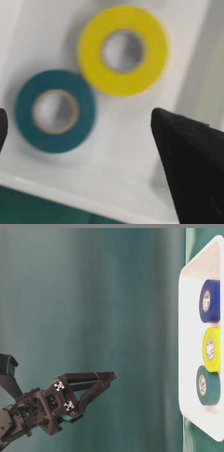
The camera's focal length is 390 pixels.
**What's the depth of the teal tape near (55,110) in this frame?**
35.4 centimetres from the camera.

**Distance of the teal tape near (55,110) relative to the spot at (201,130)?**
roughly 23.5 centimetres

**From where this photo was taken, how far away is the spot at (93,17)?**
Around 34.9 centimetres.

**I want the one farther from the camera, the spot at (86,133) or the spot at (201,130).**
Looks like the spot at (86,133).

